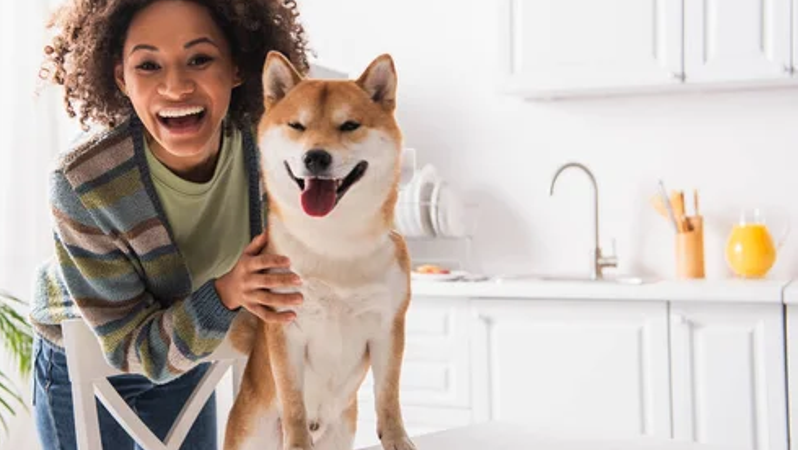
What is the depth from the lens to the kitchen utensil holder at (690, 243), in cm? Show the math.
Edge pixels: (688, 215), (691, 279)
Physical size across the line of sight ≈ 21.5 cm
Apparent size = sqrt((691 - 688)^2 + (279 - 215)^2) = 64 px
Focal length ≈ 970 px
Distance from the camera = focal length * physical size / apparent size = 970 * 21.5 / 64 = 325.9 cm
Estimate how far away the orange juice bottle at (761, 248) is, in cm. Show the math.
Edge pixels: (762, 212), (733, 274)
Physical size across the line of sight ≈ 22.0 cm
Apparent size = sqrt((762 - 733)^2 + (274 - 212)^2) = 68 px
Distance from the camera = focal length * physical size / apparent size = 970 * 22.0 / 68 = 313.8 cm
